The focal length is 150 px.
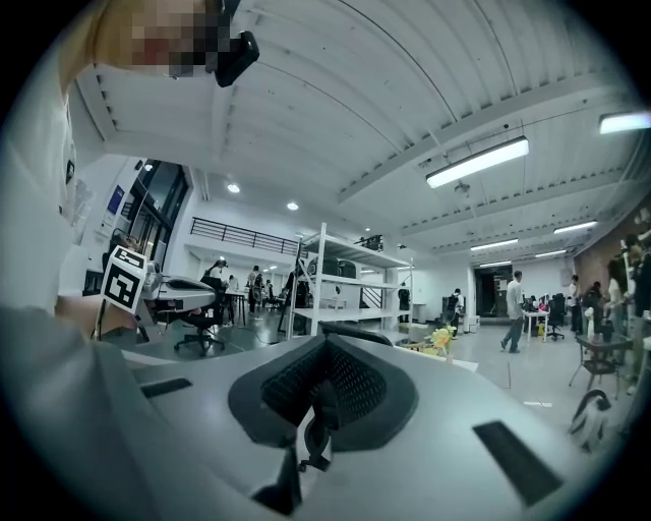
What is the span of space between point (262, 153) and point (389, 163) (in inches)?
64.19

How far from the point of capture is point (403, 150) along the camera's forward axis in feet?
4.859

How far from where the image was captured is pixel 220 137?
1.272 metres

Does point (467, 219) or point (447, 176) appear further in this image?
point (467, 219)

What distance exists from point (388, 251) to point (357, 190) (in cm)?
164.4

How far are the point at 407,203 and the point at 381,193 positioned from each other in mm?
561

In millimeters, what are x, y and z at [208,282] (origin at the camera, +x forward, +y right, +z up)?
(2148, -1944, -379)

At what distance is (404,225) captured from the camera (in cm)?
334.6

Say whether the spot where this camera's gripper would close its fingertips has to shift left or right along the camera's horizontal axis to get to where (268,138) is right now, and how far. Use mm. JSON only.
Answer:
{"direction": "left", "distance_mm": 687}

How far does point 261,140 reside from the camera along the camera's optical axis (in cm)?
151.2

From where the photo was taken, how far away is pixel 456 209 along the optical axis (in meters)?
2.352

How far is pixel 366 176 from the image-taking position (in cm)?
197.6

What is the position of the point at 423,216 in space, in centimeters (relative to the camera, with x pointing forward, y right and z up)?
(283.6, 202.6, 89.9)

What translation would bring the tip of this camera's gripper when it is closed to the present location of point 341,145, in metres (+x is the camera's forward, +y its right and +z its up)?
(1.451, 0.181, 1.395)

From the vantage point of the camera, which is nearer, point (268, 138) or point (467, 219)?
point (268, 138)

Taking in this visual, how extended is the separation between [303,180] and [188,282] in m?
2.342

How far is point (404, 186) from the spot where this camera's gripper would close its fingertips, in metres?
2.628

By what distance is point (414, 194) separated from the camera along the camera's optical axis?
7.381 feet

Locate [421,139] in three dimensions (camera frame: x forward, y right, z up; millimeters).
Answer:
(1278, 1047, 1316)

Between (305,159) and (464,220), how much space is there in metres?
3.025

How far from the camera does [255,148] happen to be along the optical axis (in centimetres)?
161.6

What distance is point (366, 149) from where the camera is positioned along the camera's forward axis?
5.148ft

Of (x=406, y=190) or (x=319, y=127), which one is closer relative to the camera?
(x=319, y=127)

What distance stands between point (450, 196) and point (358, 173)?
1.645 metres
